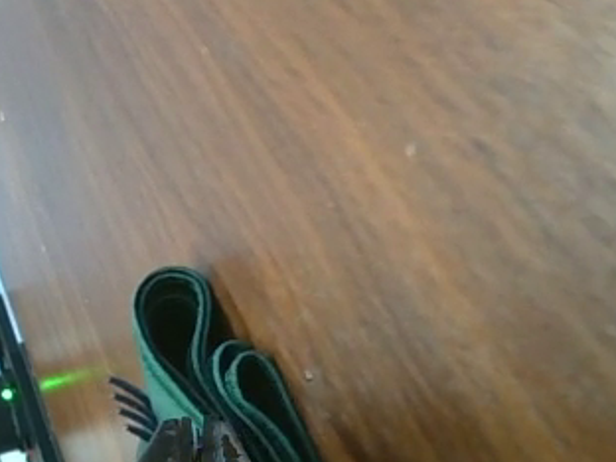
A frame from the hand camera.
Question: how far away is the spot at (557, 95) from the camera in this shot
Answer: around 89 mm

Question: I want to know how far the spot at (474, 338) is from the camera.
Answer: around 107 mm

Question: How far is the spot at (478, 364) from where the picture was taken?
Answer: around 107 mm

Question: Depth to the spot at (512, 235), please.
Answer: around 98 mm

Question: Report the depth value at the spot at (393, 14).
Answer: around 111 mm

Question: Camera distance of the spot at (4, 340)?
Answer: around 601 mm

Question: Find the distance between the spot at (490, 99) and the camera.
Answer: around 98 mm

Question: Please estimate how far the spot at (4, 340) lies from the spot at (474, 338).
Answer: around 567 mm

